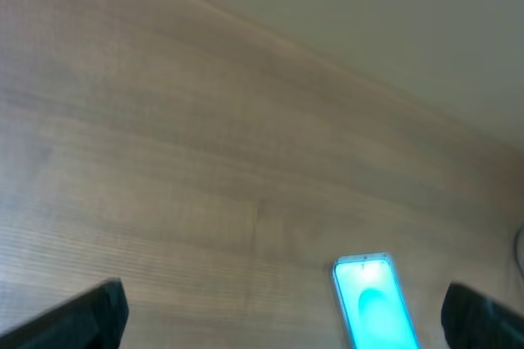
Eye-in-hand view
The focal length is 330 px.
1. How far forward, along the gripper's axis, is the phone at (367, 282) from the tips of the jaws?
Around 0.161 metres forward.
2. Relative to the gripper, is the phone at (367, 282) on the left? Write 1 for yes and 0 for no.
0
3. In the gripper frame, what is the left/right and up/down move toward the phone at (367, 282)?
Shift 0.071 metres right and 0.145 metres down.
